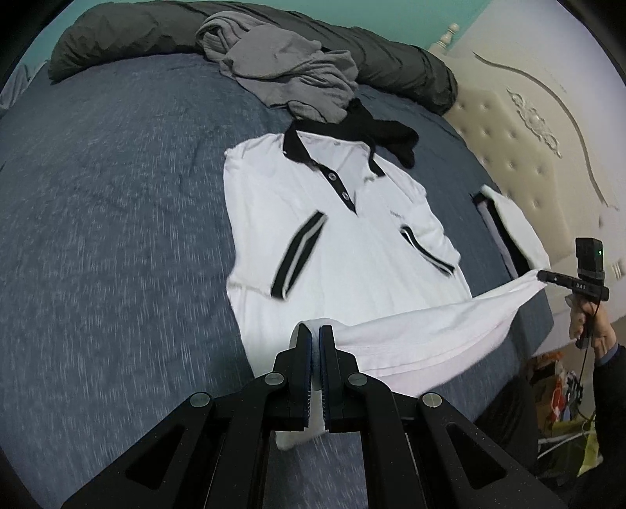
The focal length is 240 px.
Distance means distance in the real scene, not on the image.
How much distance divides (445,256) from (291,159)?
358 millimetres

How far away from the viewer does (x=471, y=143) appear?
0.812 meters

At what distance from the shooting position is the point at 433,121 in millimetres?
825

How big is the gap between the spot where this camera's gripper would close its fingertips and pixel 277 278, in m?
0.170

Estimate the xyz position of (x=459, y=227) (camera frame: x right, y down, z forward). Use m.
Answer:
(0.380, -0.105, 0.537)

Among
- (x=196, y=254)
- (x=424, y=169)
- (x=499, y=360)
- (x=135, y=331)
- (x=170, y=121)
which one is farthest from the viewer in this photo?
(x=424, y=169)

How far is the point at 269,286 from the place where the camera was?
0.940 ft

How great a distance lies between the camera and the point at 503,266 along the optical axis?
0.536 meters

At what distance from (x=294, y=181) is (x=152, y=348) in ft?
1.015

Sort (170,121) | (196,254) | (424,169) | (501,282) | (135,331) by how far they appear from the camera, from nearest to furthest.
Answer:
(135,331) → (196,254) → (170,121) → (501,282) → (424,169)

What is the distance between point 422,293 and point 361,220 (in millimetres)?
163

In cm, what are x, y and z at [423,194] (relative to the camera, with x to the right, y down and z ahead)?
(26.5, -17.5, 51.5)

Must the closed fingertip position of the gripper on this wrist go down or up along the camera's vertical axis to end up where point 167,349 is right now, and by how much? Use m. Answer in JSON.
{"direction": "down", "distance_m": 0.050}

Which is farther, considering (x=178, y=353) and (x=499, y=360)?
(x=499, y=360)

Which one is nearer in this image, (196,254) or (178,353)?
(178,353)

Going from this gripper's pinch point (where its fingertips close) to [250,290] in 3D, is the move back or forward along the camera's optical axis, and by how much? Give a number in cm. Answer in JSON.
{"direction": "forward", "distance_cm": 14.6}

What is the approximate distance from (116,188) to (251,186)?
0.681 ft

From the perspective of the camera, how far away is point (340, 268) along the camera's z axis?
13.26 inches

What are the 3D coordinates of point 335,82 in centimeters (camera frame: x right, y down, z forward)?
(6.1, -47.8, 48.4)

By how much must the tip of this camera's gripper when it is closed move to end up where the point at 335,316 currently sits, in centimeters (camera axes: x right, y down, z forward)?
(3.0, 2.7, 17.3)

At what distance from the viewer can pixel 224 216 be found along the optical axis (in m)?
0.300

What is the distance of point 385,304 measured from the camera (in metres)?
0.342

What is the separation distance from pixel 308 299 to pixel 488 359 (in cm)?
41.2

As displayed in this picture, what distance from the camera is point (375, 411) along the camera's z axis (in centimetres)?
6.1

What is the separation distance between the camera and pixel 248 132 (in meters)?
0.390

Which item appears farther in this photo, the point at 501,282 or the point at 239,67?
the point at 501,282

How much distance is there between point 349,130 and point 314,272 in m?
0.356
